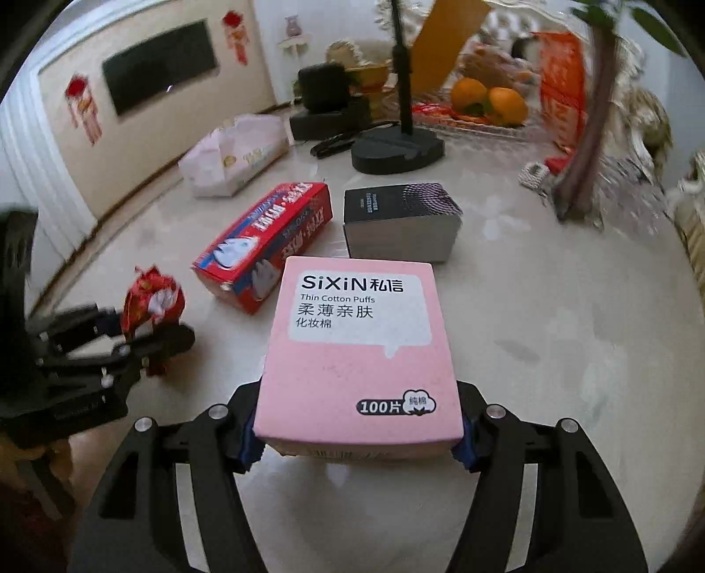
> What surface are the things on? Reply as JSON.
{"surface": "tabletop", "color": "white"}
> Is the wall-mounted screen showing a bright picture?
No, the screen is dark.
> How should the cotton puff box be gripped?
Gently by its sides, without crushing it
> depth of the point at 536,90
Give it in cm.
Around 33.4 centimeters.
